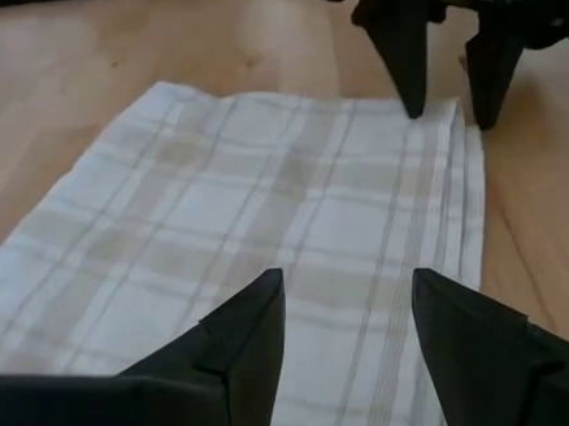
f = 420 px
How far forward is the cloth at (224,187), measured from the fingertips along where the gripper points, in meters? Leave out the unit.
0.157
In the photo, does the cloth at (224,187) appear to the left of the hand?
yep
